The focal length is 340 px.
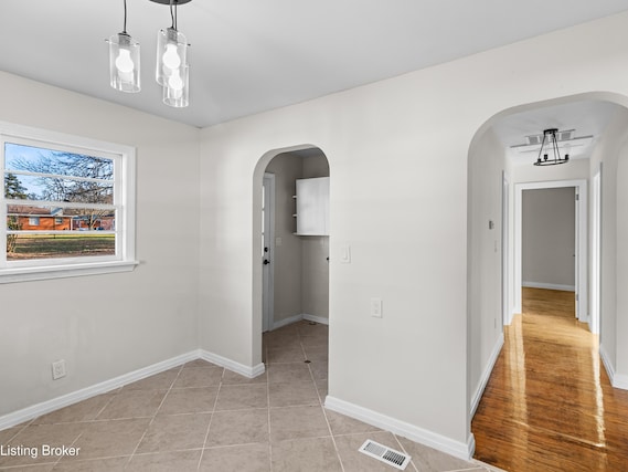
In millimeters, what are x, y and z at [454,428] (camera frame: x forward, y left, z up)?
(2138, -867, -1190)

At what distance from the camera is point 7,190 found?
7.79 feet

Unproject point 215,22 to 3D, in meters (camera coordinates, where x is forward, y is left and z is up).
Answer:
(1.72, 0.50, 1.07)

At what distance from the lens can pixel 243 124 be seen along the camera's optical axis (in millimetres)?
3193

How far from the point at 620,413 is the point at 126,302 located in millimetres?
4039

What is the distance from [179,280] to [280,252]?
1613 mm

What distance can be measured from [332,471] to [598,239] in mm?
4339

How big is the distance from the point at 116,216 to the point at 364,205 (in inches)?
86.1

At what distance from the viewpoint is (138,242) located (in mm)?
3095

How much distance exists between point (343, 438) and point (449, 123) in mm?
2135

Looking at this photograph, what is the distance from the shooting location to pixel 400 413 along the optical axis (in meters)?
2.34

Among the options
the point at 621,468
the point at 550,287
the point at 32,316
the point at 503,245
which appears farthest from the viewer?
the point at 550,287

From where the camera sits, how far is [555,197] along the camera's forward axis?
775 cm

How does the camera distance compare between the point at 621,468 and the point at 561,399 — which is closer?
the point at 621,468

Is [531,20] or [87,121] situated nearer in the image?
[531,20]

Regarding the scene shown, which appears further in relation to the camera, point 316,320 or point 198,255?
point 316,320

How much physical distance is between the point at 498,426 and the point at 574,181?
13.7 feet

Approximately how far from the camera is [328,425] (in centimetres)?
242

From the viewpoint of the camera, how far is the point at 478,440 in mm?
2284

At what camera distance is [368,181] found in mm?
2461

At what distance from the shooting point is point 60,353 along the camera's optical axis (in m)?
2.59

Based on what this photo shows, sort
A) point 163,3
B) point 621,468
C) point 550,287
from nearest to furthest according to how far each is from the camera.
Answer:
point 163,3
point 621,468
point 550,287

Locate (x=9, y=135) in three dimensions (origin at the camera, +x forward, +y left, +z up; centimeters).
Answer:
(235, 212, 70)
